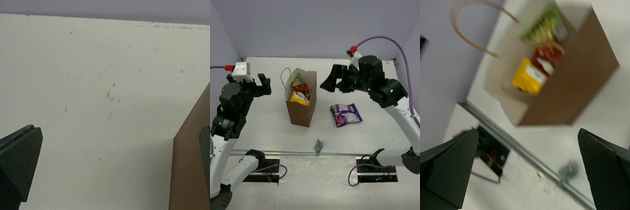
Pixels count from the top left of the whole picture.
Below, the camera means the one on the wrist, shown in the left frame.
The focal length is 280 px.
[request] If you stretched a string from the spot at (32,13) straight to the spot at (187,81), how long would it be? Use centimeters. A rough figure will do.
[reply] Roughly 42cm in a straight line.
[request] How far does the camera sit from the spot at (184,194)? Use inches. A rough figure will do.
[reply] The camera is 15in from the spot at (184,194).
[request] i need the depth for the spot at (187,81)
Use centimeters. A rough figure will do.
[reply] I'd estimate 61cm.
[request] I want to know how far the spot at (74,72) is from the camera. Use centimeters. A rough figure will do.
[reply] It's roughly 62cm from the lens.
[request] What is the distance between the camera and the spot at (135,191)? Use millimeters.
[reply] 489mm from the camera.
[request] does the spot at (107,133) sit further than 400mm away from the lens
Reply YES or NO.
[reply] YES
